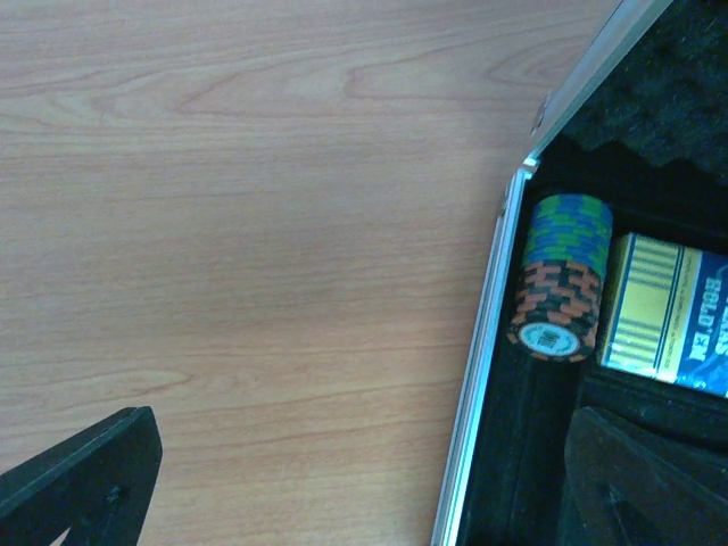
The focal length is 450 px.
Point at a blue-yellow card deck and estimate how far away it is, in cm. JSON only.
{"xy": [666, 302], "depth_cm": 20.9}
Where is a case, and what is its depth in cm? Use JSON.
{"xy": [630, 133], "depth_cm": 20.4}
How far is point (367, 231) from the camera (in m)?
0.255
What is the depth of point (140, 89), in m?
0.282
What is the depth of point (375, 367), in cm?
23.3
